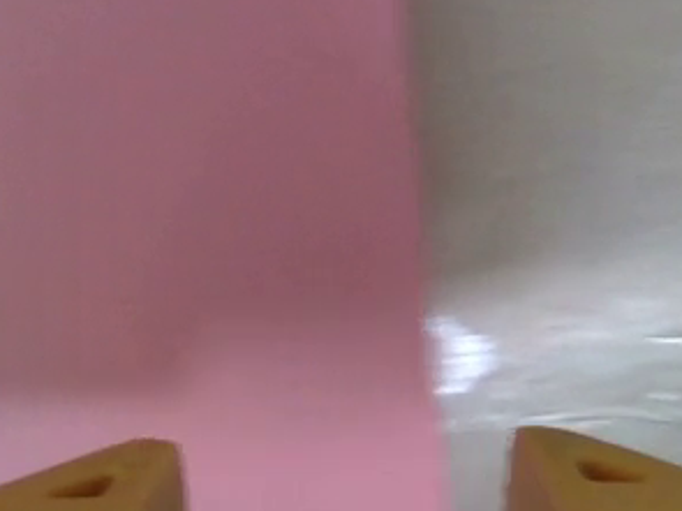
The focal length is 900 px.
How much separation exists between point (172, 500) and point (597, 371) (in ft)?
0.201

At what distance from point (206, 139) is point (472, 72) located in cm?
3.4

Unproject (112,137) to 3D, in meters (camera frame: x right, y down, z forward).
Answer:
(-0.028, -0.015, 0.110)

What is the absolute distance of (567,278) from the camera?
11.9cm

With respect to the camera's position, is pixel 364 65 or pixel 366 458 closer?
pixel 364 65

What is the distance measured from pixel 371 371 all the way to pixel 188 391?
0.081 ft

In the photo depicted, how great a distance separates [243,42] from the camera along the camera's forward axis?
10.6 cm

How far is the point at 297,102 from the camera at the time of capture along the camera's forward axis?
0.357 feet

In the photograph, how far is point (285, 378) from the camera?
0.124m

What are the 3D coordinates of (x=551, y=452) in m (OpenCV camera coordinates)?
(0.020, 0.018, 0.087)

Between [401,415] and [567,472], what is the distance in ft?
0.149

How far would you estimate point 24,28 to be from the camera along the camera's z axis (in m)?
0.104

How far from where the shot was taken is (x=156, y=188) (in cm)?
11.3

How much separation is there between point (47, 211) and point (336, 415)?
47mm

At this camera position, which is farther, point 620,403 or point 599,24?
point 620,403

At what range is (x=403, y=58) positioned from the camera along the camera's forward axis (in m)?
0.107

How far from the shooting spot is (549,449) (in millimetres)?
87

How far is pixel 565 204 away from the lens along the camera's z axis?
0.379ft

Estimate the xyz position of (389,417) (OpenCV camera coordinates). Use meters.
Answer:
(0.007, 0.022, 0.126)

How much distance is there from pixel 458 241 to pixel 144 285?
4.1cm
